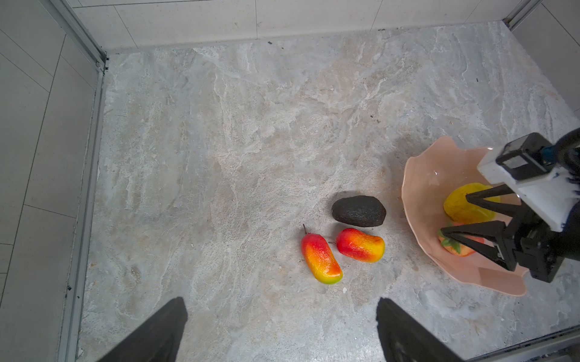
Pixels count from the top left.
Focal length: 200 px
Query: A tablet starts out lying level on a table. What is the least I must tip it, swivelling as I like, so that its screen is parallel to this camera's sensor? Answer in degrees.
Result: 22
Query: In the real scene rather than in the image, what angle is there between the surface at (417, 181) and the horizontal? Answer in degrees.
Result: 34
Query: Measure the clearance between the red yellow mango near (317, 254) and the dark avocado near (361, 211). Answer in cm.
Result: 4
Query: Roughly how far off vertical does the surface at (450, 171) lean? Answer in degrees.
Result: 64
